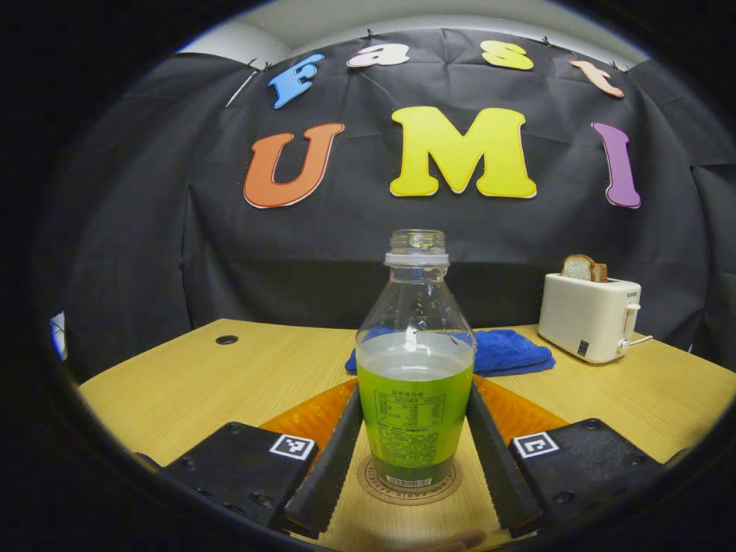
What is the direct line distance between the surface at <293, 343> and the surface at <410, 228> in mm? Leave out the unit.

359

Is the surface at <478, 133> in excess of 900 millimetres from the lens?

No.

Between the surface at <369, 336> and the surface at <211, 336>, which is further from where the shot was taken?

surface at <211, 336>

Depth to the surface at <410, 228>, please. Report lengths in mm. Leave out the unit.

499

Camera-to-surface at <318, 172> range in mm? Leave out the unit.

553

